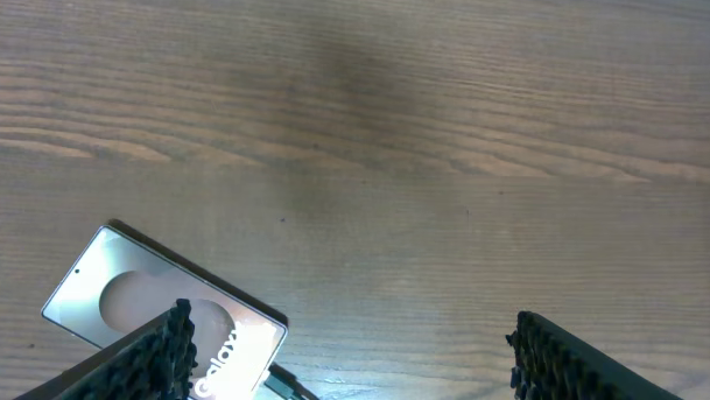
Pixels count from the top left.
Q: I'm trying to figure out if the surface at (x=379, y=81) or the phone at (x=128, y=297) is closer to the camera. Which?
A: the phone at (x=128, y=297)
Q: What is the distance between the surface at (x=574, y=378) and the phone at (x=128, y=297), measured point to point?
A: 29.7cm
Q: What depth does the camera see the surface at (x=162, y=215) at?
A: 30.3cm
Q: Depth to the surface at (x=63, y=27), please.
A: 32.2cm
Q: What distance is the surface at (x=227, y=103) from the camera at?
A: 32.8cm
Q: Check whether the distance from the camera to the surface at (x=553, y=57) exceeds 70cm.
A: no
